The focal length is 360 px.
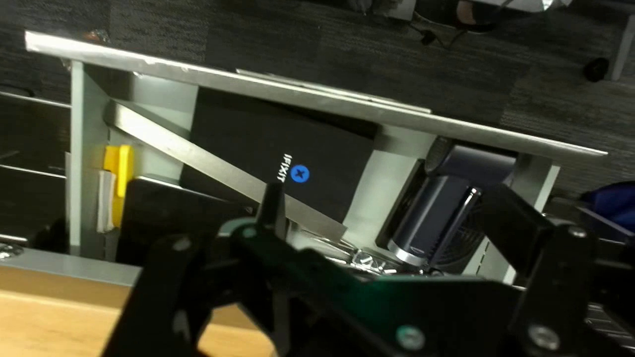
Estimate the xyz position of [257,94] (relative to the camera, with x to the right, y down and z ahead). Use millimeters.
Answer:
(-64, -88, 377)

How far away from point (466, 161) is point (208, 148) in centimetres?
29.6

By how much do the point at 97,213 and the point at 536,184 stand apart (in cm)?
52.4

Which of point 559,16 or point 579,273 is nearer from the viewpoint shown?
point 579,273

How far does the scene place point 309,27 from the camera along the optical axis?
1.165 meters

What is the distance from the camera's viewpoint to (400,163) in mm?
452

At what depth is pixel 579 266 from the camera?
0.092m

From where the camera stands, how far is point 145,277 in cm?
9.2

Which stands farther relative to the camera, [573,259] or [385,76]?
[385,76]

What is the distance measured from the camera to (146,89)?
41.7 centimetres

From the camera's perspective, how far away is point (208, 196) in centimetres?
43.4

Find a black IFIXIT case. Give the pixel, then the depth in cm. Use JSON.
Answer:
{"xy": [318, 153], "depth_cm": 42.2}

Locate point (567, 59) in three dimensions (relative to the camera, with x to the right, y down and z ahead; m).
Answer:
(0.806, -0.389, 1.181)

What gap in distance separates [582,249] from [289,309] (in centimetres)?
8.6

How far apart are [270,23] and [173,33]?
1.036ft

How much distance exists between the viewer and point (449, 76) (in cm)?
120.0

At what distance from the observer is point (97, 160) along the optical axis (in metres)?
0.405

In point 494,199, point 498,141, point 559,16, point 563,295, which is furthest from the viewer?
point 559,16
